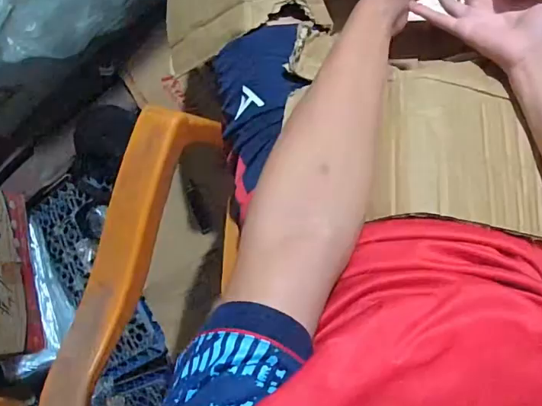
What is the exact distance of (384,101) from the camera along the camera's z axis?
386 millimetres

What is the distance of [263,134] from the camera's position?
1.472 feet

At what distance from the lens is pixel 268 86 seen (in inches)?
18.04

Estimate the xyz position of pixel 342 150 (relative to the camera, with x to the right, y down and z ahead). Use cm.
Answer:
(5.2, -3.8, 33.9)

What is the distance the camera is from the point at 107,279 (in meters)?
0.446

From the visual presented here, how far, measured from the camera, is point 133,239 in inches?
17.30

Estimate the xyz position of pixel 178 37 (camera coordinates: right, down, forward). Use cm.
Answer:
(-12.1, -19.2, 53.8)

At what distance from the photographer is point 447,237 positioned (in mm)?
326

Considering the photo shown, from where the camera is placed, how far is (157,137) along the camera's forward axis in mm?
446

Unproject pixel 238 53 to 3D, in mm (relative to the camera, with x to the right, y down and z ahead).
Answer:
(-41, -156, 488)

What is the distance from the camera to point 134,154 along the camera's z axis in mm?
450

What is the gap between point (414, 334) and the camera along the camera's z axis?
0.279 metres
